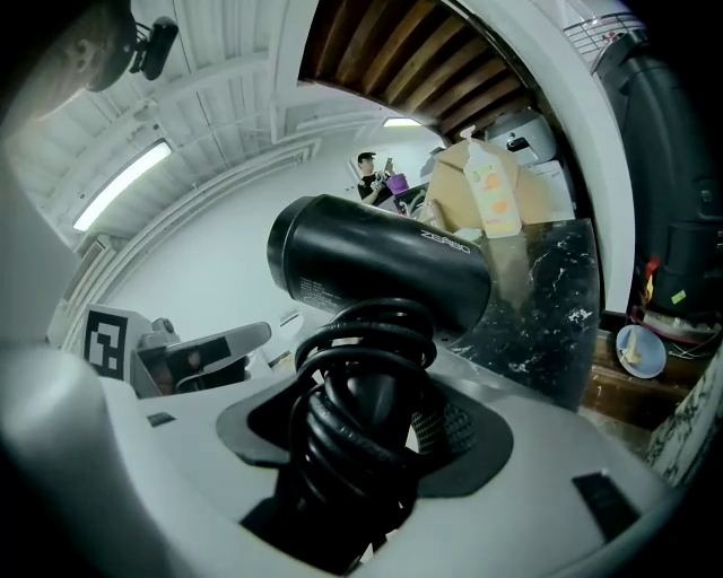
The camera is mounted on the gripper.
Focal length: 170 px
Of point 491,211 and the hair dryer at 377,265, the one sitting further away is point 491,211.
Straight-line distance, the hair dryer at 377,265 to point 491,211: 48 centimetres.
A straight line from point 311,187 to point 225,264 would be 176 centimetres long.
